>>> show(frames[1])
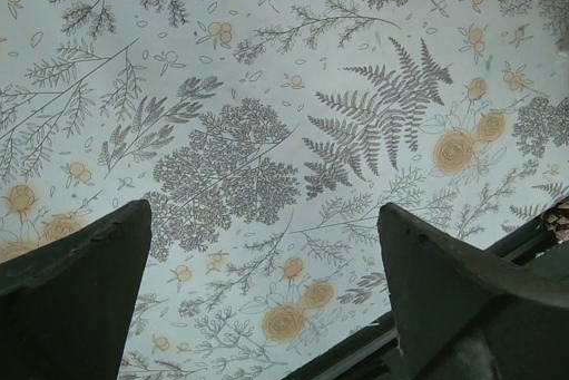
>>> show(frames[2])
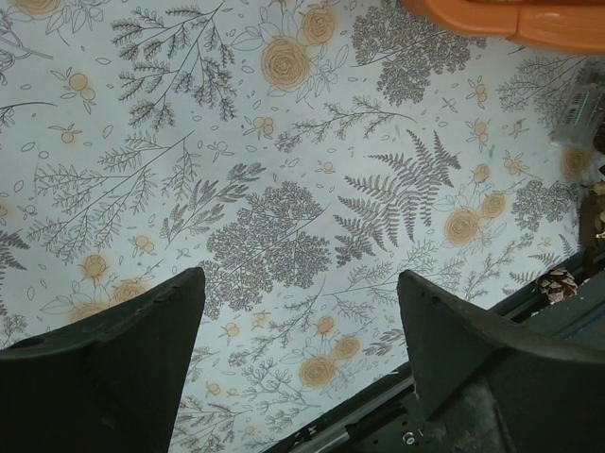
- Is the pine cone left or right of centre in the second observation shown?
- Right
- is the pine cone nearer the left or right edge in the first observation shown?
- Right
